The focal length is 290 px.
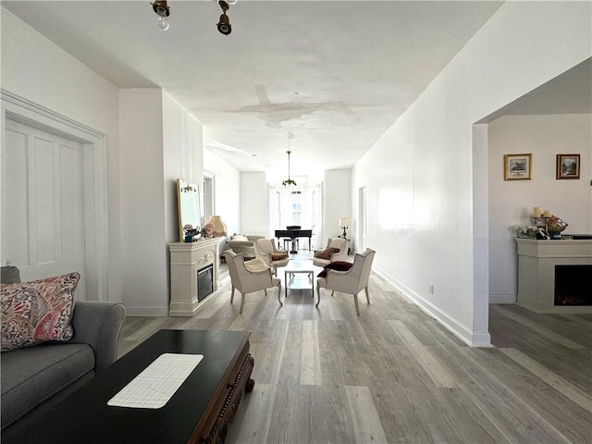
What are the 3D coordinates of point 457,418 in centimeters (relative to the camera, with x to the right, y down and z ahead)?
(105, 127, 185)

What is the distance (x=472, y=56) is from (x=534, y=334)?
3.00 meters

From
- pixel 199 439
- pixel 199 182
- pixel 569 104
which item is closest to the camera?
pixel 199 439

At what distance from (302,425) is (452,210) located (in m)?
2.66

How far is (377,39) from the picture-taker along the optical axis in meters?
2.73

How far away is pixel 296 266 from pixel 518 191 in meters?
3.65

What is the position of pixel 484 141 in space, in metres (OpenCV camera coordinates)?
(1.89, -0.81, 2.86)

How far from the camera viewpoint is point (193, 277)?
13.1ft

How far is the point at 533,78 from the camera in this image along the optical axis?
2.07m

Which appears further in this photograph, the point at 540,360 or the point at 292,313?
the point at 292,313

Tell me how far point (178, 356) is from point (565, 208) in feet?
17.4

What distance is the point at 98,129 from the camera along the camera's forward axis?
3.47m

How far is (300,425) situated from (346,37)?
318 cm

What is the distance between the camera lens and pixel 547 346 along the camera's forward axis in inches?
112

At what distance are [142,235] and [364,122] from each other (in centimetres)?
407

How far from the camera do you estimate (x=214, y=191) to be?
7727 millimetres

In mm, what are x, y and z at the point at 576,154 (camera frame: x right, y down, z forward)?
(4048, -967, 4113)

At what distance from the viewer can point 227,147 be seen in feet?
23.0

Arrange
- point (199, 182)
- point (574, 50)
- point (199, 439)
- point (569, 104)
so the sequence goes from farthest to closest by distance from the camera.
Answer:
point (199, 182) > point (569, 104) > point (574, 50) > point (199, 439)

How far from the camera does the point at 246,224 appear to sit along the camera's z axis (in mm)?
10758

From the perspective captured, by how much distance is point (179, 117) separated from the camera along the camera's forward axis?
4.34 meters

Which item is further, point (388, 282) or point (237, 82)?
point (388, 282)
